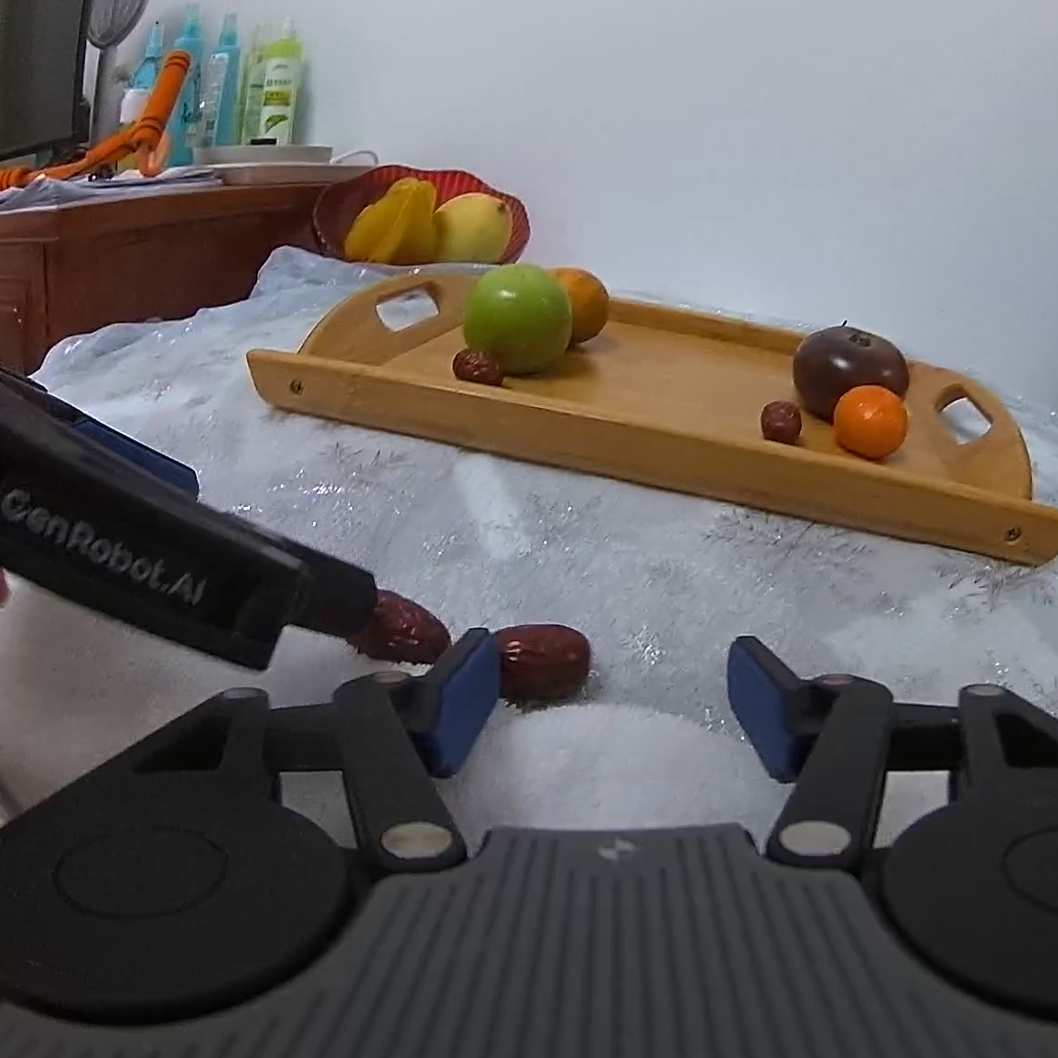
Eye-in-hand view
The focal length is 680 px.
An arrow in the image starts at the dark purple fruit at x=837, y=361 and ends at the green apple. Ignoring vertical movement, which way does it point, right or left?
left

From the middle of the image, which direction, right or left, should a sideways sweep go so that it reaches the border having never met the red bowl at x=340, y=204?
right

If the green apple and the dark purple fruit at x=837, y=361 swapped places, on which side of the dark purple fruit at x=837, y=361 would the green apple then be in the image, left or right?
right

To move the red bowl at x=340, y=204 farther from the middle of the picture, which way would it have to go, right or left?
left

